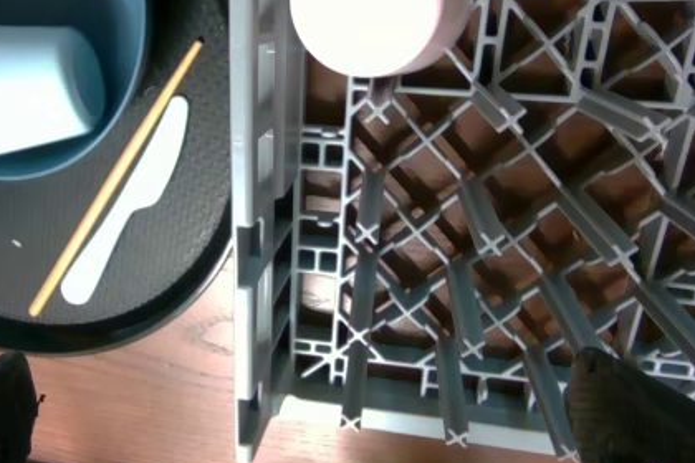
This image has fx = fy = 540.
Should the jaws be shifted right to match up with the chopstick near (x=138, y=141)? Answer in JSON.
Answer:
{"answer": false}
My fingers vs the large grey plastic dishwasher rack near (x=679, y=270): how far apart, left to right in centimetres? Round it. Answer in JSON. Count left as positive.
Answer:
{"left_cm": -21}
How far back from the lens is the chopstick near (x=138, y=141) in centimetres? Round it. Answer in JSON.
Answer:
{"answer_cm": 33}
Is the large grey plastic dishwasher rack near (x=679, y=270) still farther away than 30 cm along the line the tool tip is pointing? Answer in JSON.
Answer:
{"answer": false}
